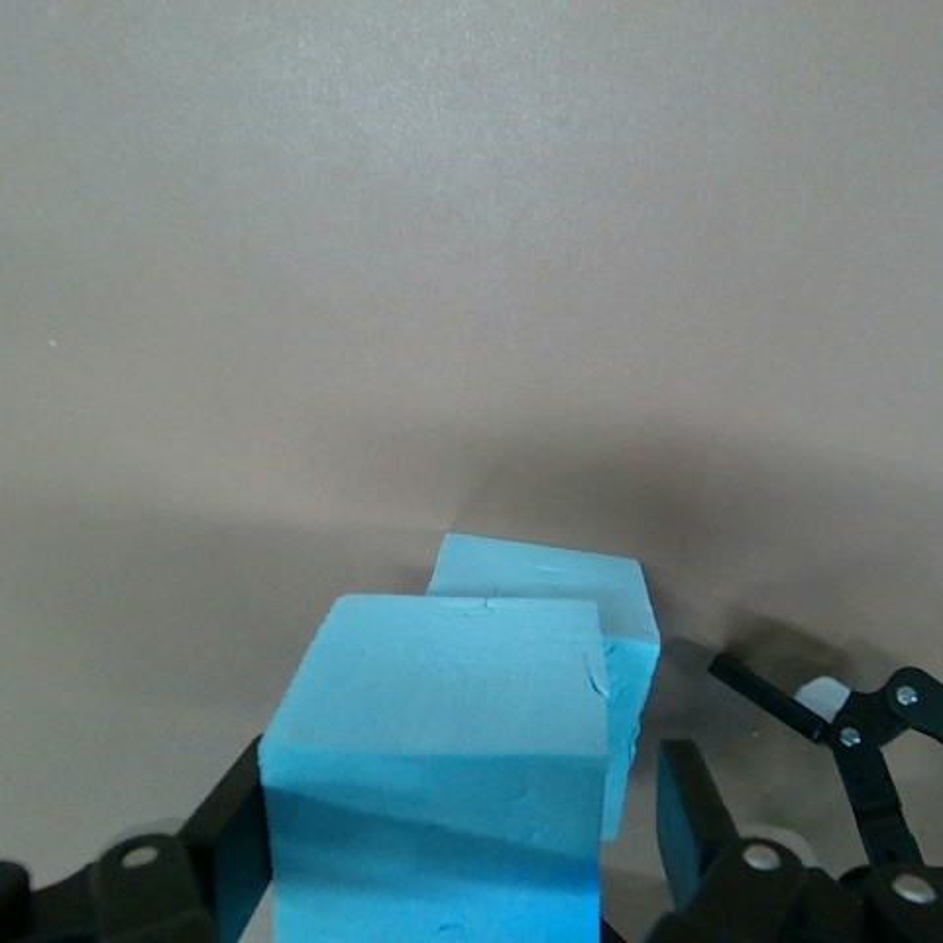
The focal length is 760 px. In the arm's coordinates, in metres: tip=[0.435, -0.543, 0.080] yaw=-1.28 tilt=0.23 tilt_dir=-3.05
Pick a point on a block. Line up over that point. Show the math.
Block: pixel (433, 745)
Spot straight below the gripper: (477, 768)
Error right in the image ~ -0.005 m
Error up in the image ~ 0.022 m
Image right, in the arm's axes = (cos(yaw), sin(yaw)) = (cos(-1.28), sin(-1.28)) = (0.287, -0.958)
Image up, in the arm's axes = (-sin(yaw), cos(yaw)) = (0.958, 0.287)
Move = error right * image right + error up * image up = -0.005 * (0.287, -0.958) + 0.022 * (0.958, 0.287) = (0.020, 0.011) m
New position = tip + move = (0.435, -0.543) + (0.020, 0.011) = (0.455, -0.532) m
Distance to move = sqrt(0.020**2 + 0.011**2) = 0.023 m
Lined up to begin with (within 0.02 m)? 0.023 >= 0.02, so no
